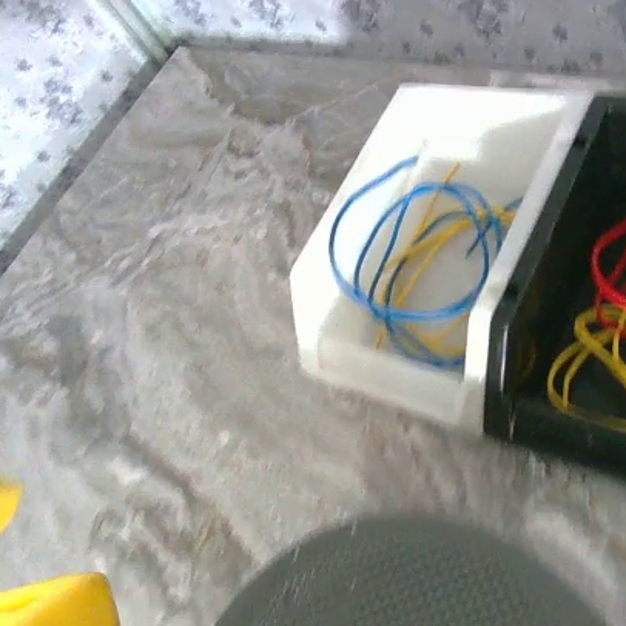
### In the frame, is the white bin near [427, 116] right or left of the jaws?
right

### Straight-line check: does the spool lie more than 7 cm from the fingertips? Write 1 for yes and 0 for no.
1

### The white bin near [427, 116] is the goal: which vertical direction on screen gets the spool there?
up

### Does the spool lie closer to the camera than the white bin near [427, 116], or farther from it?
closer

